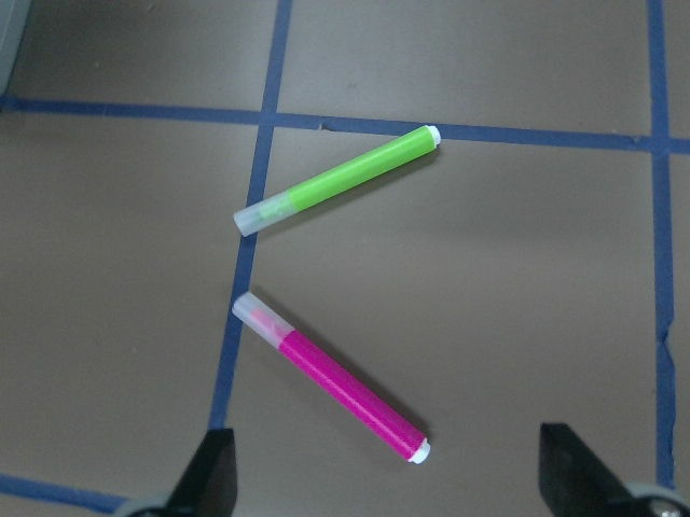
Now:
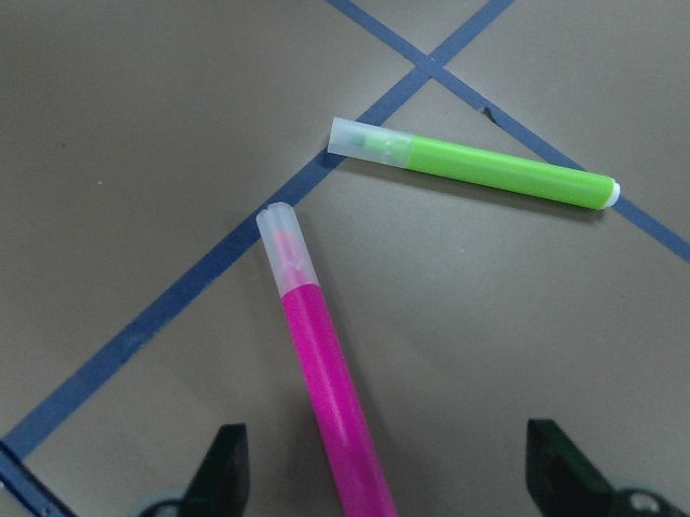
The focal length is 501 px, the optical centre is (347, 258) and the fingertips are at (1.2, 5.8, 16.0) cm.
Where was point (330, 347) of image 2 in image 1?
[325, 365]
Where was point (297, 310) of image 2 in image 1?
[291, 354]
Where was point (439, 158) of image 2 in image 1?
[314, 193]
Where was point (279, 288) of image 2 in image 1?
[273, 345]
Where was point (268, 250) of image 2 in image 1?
[252, 327]
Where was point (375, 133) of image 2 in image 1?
[264, 206]
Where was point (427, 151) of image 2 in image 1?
[303, 194]
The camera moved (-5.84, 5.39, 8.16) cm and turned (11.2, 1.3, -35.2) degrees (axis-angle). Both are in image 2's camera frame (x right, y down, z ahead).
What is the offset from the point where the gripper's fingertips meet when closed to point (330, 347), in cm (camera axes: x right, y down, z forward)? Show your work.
In image 1: (325, 365)
Lens distortion: small
With the camera's turn undone = (325, 365) rotated by (-11.2, -1.3, 35.2) degrees = (221, 429)
Parallax in x = 221 - 330 = -109 px
Pixels from centre = 221 - 347 = -126 px
Depth = (focal length · move right - pixels from centre · move ahead) / parallax = (501 · (-5.84) - (-126) · 8.16) / (-109) = (-2925.84 - (-1028.16)) / (-109) = -1897.68 / (-109) = 17.4 cm
Right of the camera = (x - centre x) · depth / focal length = (330 - 347) · 17.4 / 501 = -0.6 cm
Down from the camera = (y - centre y) · depth / focal length = (347 - 258) · 17.4 / 501 = 3.1 cm
Offset = (right, down, depth) - fingertips = (-0.6, 3.1, 17.4) - (1.2, 5.8, 16.0) = (-1.8, -2.7, 1.4) cm
Between the fingers? no
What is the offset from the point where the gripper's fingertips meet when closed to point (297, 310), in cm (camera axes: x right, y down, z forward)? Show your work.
In image 1: (291, 354)
Lens distortion: small
With the camera's turn undone = (291, 354) rotated by (-11.2, -1.3, 35.2) degrees = (199, 398)
Parallax in x = 199 - 297 = -98 px
Pixels from centre = 199 - 347 = -148 px
Depth = (focal length · move right - pixels from centre · move ahead) / parallax = (501 · (-5.84) - (-148) · 8.16) / (-98) = (-2925.84 - (-1207.68)) / (-98) = -1718.16 / (-98) = 17.5 cm
Right of the camera = (x - centre x) · depth / focal length = (297 - 347) · 17.5 / 501 = -1.7 cm
Down from the camera = (y - centre y) · depth / focal length = (310 - 258) · 17.5 / 501 = 1.8 cm
Offset = (right, down, depth) - fingertips = (-1.7, 1.8, 17.5) - (1.2, 5.8, 16.0) = (-2.9, -4.0, 1.5) cm
Between the fingers? no
